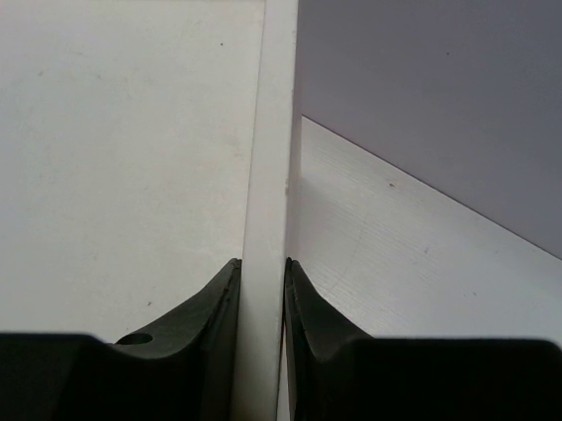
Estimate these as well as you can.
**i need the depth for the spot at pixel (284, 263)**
about 12.7cm

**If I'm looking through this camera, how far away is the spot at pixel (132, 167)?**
about 18.4cm

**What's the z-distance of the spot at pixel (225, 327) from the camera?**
about 10.6cm

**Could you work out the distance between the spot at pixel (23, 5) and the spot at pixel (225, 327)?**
about 23.0cm

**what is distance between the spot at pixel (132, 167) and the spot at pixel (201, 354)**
about 13.0cm

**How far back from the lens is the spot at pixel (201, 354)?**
about 7.7cm

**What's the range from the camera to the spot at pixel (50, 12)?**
about 22.0cm

